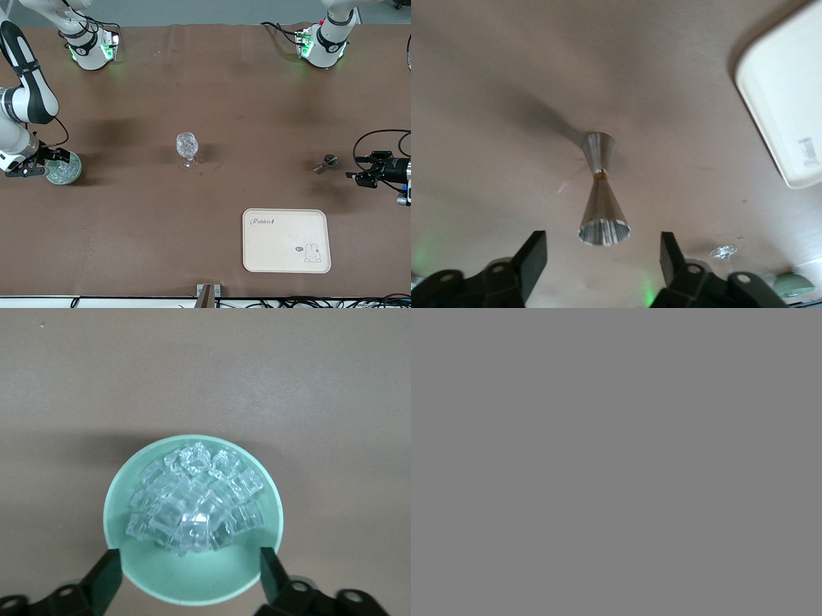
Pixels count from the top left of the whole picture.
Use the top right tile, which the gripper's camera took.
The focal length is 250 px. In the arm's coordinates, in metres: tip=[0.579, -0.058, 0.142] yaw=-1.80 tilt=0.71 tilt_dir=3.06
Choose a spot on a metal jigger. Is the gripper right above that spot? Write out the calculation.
Metal jigger: at (600, 193)
Going straight down, the gripper lands at: (590, 118)
Offset right in the image ≈ 0.002 m
Offset up in the image ≈ -0.039 m
Image right, in the arm's axes = (cos(yaw), sin(yaw)) = (cos(-1.80), sin(-1.80)) = (-0.227, -0.974)
Image up, in the arm's axes = (-sin(yaw), cos(yaw)) = (0.974, -0.227)
Move = offset right × image right + offset up × image up = 0.002 × (-0.227, -0.974) + (-0.039) × (0.974, -0.227) = (-0.038, 0.007) m
New position = tip + move = (0.579, -0.058) + (-0.038, 0.007) = (0.541, -0.051) m
Distance to move = √((-0.038)² + 0.007²) = 0.039 m
Lined up (within 0.02 m)? 0.039 ≥ 0.02, so no
